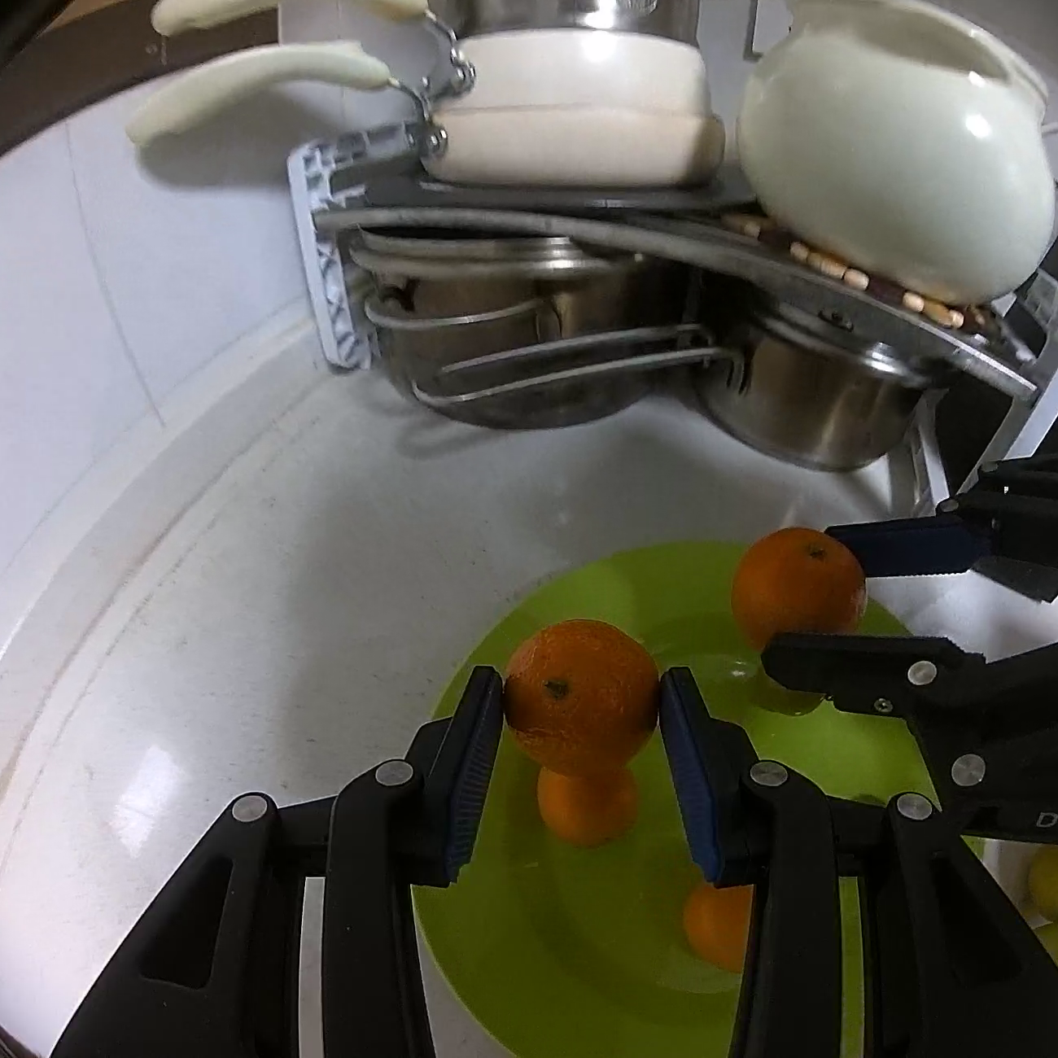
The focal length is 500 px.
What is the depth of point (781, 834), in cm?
6.1
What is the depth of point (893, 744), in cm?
16.5
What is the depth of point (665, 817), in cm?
15.5
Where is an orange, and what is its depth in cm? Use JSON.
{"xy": [583, 684], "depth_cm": 11.0}
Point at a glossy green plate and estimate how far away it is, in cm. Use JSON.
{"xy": [561, 946], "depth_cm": 12.2}
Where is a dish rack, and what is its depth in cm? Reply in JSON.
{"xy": [330, 174], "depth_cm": 19.9}
